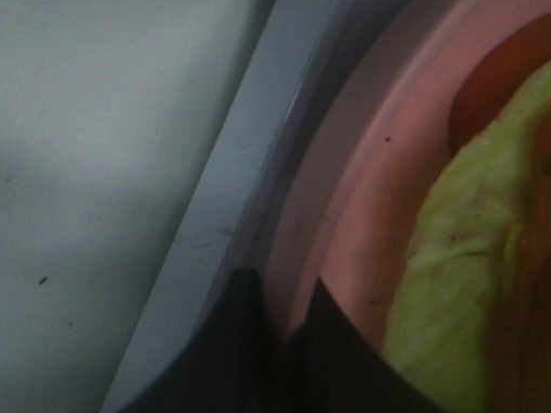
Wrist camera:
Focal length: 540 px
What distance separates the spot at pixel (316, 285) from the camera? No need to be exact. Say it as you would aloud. ten centimetres
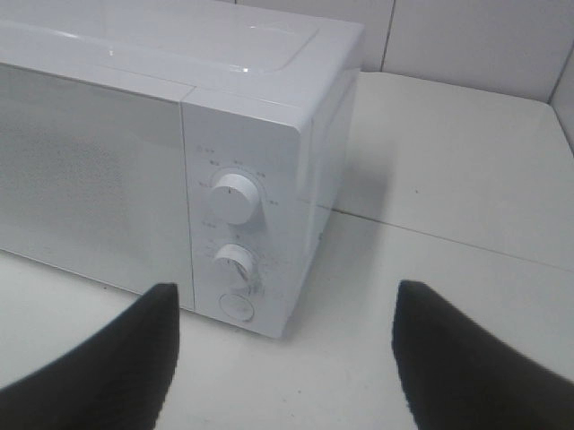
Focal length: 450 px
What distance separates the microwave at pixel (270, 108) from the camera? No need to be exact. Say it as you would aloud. thirty-three centimetres
